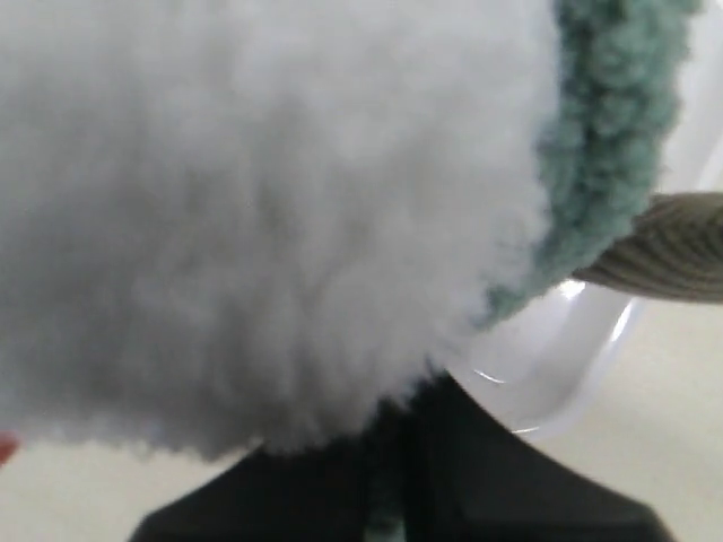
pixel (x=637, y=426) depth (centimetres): 20.3
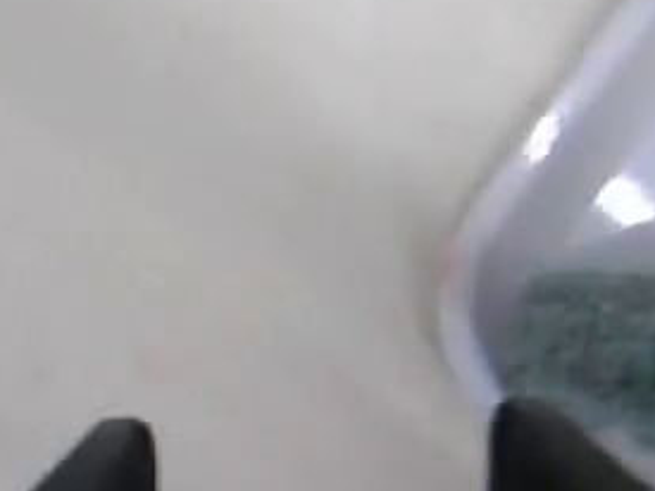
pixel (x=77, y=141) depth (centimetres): 25.2
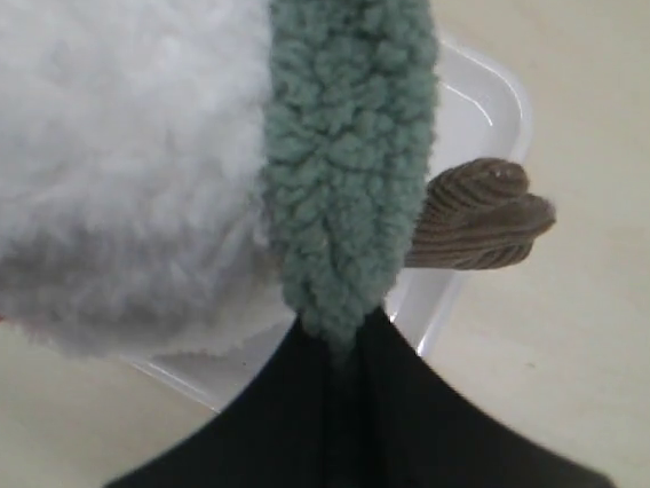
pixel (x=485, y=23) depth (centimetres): 27.5
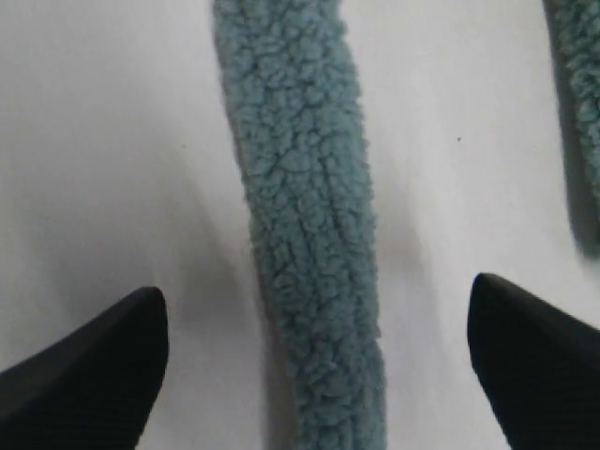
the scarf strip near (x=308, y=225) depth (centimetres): 12.0
